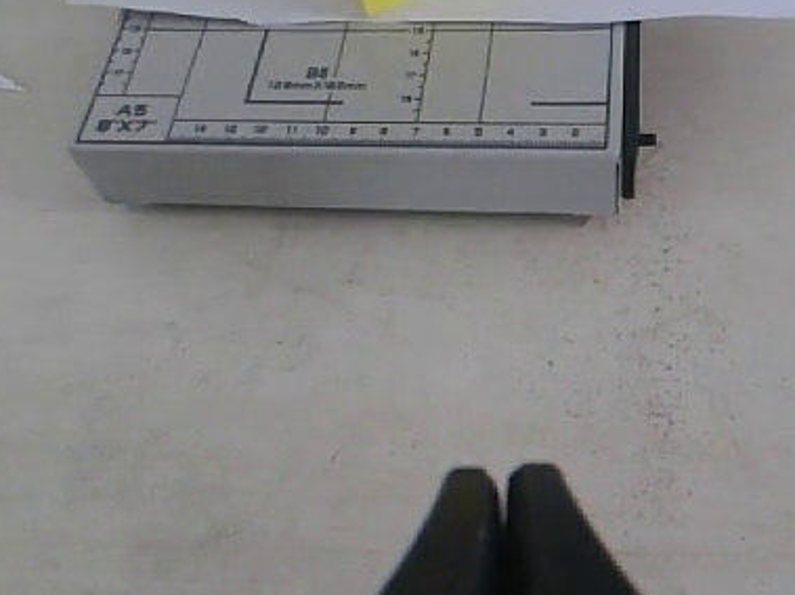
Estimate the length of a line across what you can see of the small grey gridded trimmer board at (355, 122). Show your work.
Real size ≈ 6.3 cm
Opposite edges: (353, 207), (358, 23)
Size in pixels = √((358 − 353)² + (207 − 23)²) = 184 px
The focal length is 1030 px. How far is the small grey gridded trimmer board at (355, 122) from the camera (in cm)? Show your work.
Distance = focal length × real size ÷ size in pixels = 1030 × 6.3 ÷ 184 = 35.3 cm
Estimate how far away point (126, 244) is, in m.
0.360
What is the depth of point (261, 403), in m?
0.321
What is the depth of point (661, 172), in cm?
35.2
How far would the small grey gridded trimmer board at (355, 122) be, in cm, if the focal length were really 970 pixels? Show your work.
Distance = focal length × real size ÷ size in pixels = 970 × 6.3 ÷ 184 = 33.2 cm
